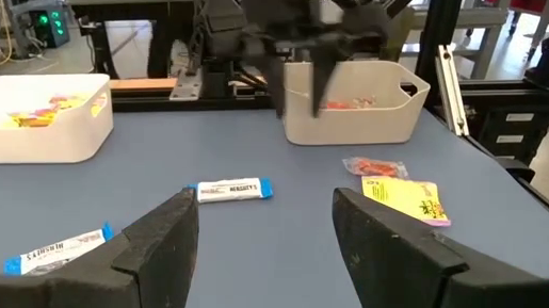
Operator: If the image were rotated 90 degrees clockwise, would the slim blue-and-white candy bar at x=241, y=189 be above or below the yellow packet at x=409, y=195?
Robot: Above.
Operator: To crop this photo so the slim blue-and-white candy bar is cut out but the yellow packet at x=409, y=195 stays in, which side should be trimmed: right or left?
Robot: Left.
